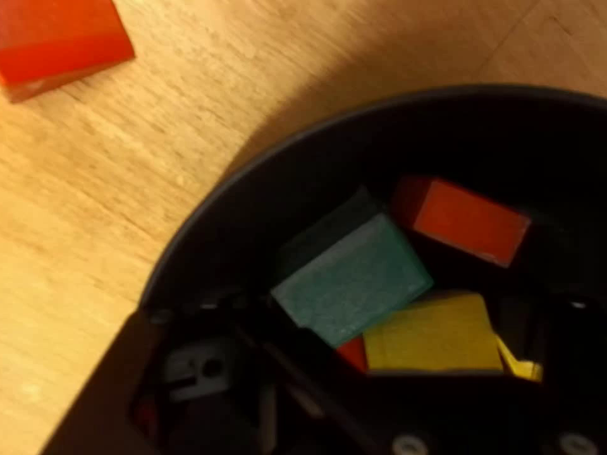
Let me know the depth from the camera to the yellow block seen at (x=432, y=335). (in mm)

It's about 146 mm away.

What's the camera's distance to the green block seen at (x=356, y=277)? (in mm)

Its depth is about 133 mm.

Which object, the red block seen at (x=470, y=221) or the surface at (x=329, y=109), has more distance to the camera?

Farther: the surface at (x=329, y=109)

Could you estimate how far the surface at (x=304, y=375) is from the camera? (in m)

It's about 0.085 m away.

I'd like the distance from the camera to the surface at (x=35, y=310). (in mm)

Close to 180 mm.

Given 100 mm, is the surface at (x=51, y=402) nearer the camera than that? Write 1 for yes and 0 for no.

0

